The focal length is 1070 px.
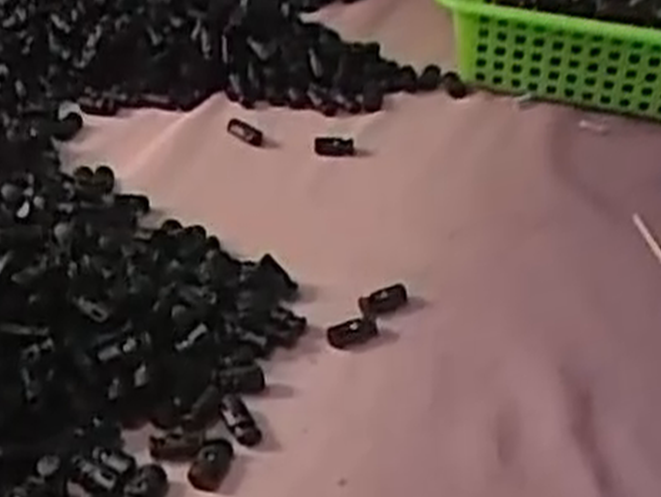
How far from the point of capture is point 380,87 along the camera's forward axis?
827mm

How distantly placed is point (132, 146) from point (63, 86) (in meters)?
0.097

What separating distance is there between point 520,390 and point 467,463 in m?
0.061

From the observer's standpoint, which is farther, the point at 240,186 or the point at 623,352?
the point at 240,186

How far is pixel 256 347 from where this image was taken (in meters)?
0.572

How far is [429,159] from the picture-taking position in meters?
0.753

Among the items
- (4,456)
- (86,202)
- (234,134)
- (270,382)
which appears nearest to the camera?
(4,456)

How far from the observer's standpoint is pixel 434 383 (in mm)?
568

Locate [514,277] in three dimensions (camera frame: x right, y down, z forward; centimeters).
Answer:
(10.9, 1.7, 64.8)

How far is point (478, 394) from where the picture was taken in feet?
1.839

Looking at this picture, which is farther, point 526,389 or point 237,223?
point 237,223

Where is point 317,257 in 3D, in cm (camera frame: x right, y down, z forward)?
(-0.8, 0.6, 64.8)

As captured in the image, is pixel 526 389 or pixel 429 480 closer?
pixel 429 480

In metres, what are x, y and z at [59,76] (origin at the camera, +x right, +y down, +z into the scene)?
(-0.208, -0.132, 0.811)

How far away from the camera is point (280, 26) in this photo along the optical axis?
0.857 metres

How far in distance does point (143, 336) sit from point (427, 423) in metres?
0.149

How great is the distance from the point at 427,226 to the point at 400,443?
0.635 feet

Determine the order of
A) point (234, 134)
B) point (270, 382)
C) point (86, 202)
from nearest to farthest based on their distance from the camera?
point (270, 382)
point (86, 202)
point (234, 134)

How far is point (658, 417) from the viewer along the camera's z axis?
55.5cm

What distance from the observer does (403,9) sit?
965 mm

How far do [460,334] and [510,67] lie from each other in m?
0.287

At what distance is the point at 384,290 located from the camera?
0.616m

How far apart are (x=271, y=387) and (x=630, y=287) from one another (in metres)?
0.229
